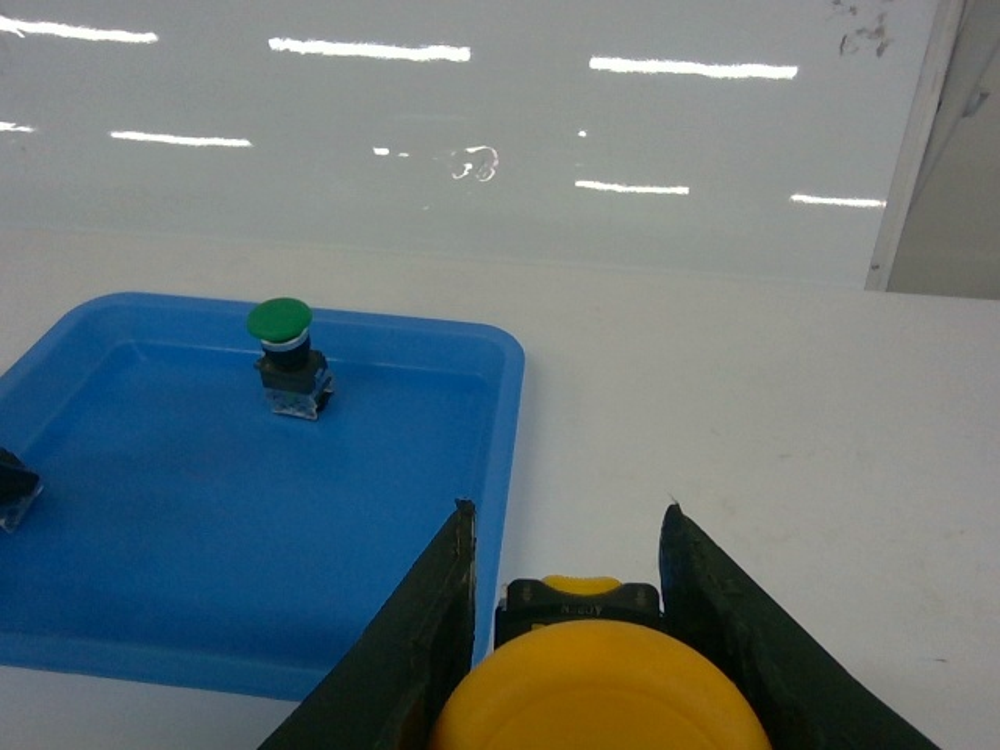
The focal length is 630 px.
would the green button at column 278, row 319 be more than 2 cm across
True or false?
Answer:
true
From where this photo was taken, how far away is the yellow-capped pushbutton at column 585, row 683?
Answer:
2.6 in
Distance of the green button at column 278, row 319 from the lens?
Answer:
14.8 in
